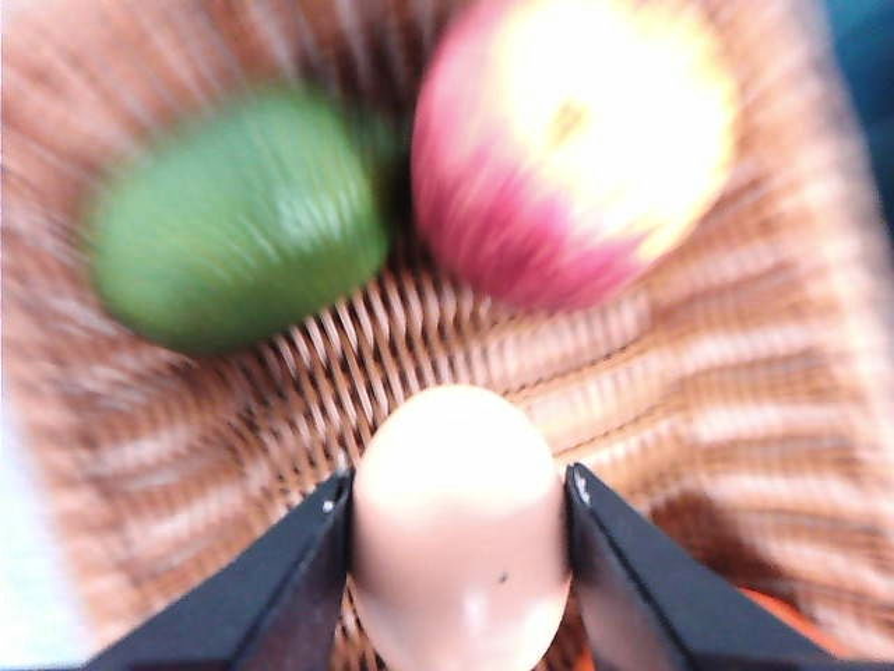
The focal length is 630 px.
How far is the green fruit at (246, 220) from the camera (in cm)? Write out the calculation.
Real size ≈ 8.1 cm
Endpoints: (100, 294), (400, 144)
Size in the image = sqrt((400 - 100)^2 + (294 - 144)^2) = 335 px
Distance = focal length * real size / size in the image = 630 * 8.1 / 335 = 15.2 cm
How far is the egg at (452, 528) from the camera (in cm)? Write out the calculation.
Real size ≈ 3.7 cm
Endpoints: (352, 528), (565, 528)
Size in the image = 565 - 352 = 213 px
Distance = focal length * real size / size in the image = 630 * 3.7 / 213 = 10.9 cm
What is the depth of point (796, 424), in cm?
16.5
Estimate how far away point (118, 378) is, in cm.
16.2
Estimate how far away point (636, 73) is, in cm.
13.2
